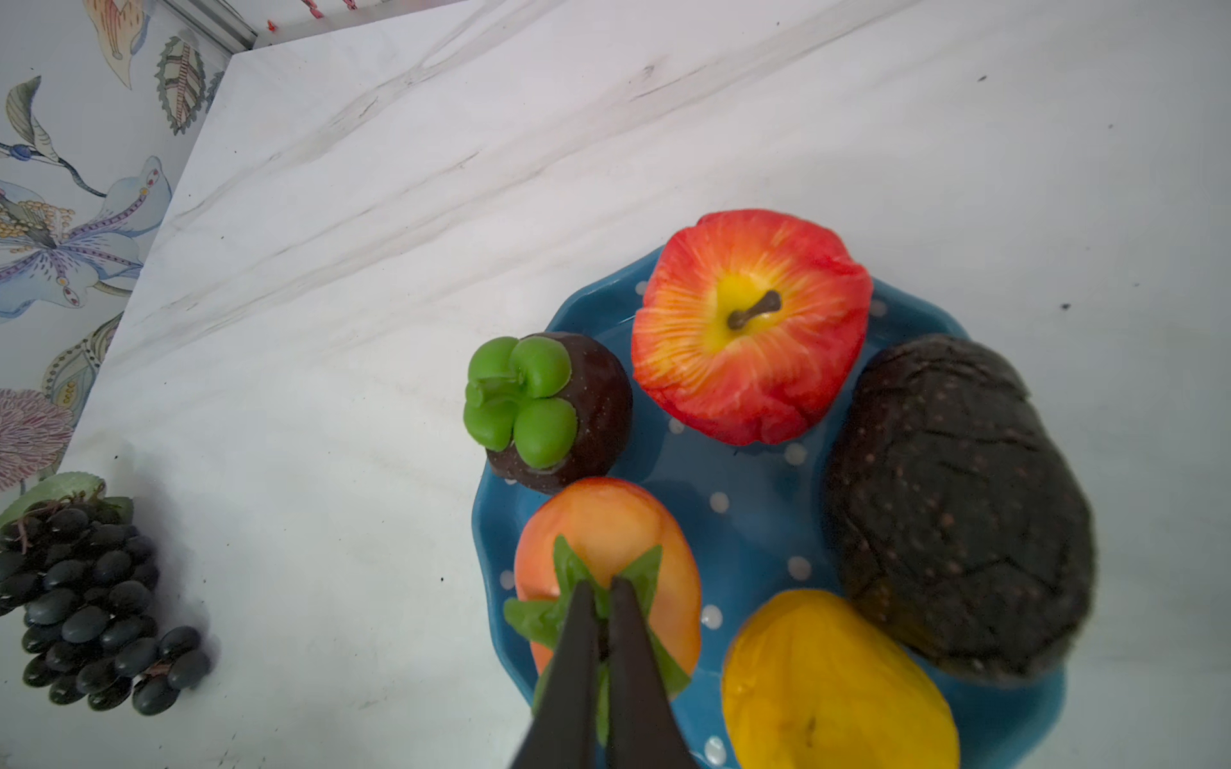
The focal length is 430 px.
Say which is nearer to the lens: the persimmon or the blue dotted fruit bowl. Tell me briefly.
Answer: The persimmon is nearer.
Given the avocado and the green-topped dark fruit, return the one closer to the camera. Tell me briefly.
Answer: Closer: the avocado
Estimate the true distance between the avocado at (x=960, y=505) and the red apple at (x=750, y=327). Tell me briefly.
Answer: About 0.059 metres.
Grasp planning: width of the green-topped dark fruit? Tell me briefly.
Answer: Maybe 0.058 metres.
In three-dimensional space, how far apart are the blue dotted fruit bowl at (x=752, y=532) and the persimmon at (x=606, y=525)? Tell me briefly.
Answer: My estimate is 0.077 metres.
